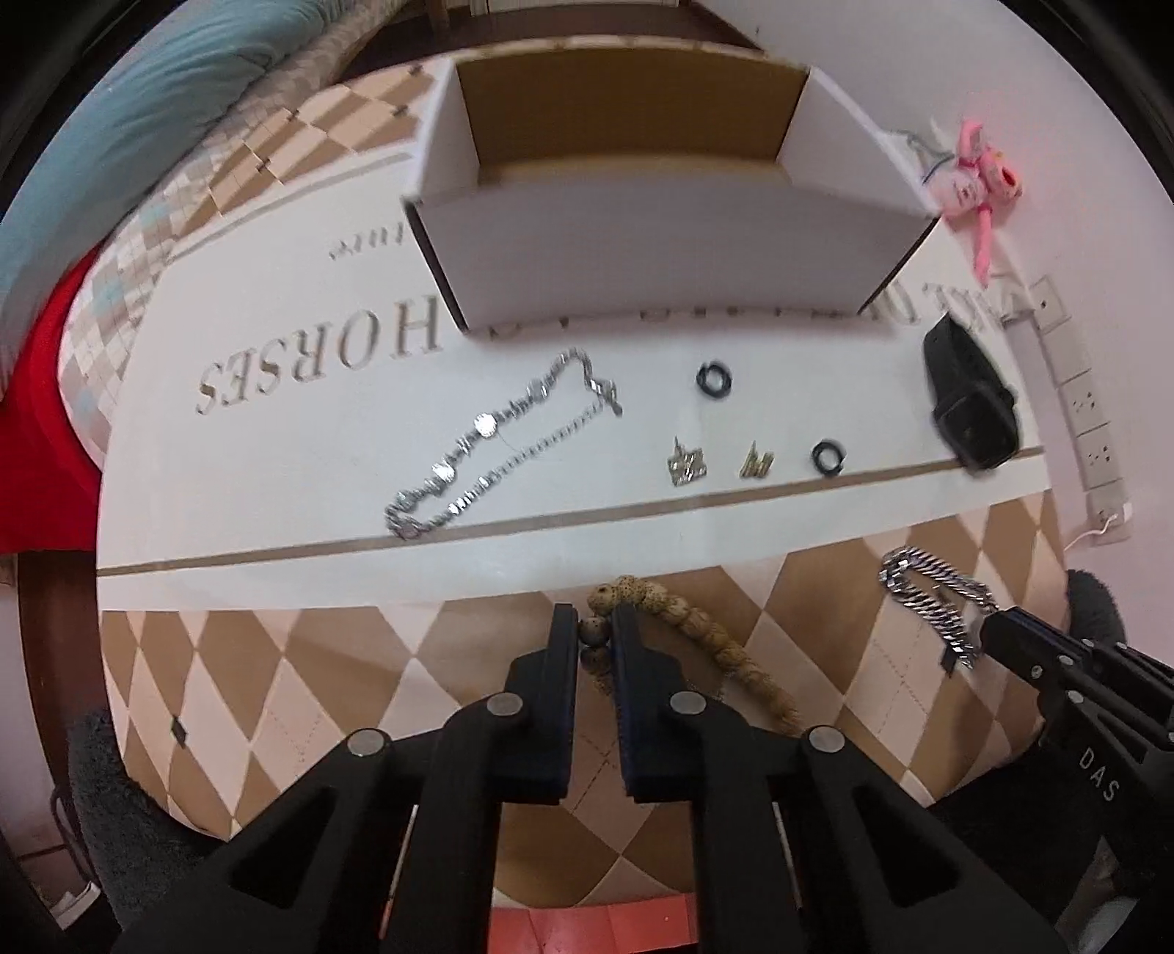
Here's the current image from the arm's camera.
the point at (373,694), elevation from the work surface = 0.0 cm
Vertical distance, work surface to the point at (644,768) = 7.4 cm
